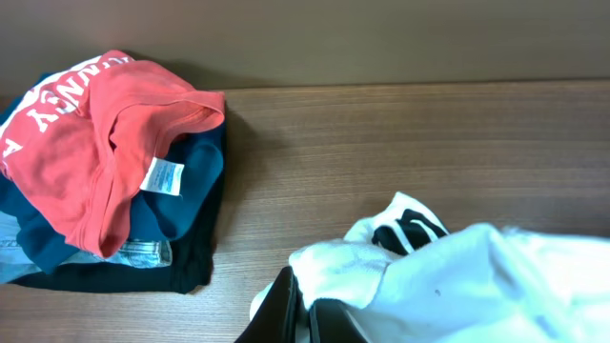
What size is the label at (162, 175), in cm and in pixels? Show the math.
Real span ~ 3.4 cm
Edges: (159, 193), (165, 160)
Span in the image = sqrt((165 - 159)**2 + (193 - 160)**2) = 34 px
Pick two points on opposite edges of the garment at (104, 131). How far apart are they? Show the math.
Real span ~ 19.3 cm
Edges: (40, 210), (158, 66)
Span in the image = sqrt((158 - 40)**2 + (210 - 66)**2) = 186 px
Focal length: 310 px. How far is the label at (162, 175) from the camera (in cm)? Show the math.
Distance from the camera = focal length * real span / span in the image = 310 * 3.4 / 34 = 31.0 cm
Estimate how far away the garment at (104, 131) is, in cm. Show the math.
Distance from the camera = focal length * real span / span in the image = 310 * 19.3 / 186 = 32.2 cm
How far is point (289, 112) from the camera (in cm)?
46.5
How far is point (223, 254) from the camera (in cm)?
39.7
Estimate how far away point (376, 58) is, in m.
0.419
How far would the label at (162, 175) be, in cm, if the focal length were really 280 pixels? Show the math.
Distance from the camera = focal length * real span / span in the image = 280 * 3.4 / 34 = 28.0 cm
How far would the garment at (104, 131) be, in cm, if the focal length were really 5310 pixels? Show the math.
Distance from the camera = focal length * real span / span in the image = 5310 * 19.3 / 186 = 551.0 cm
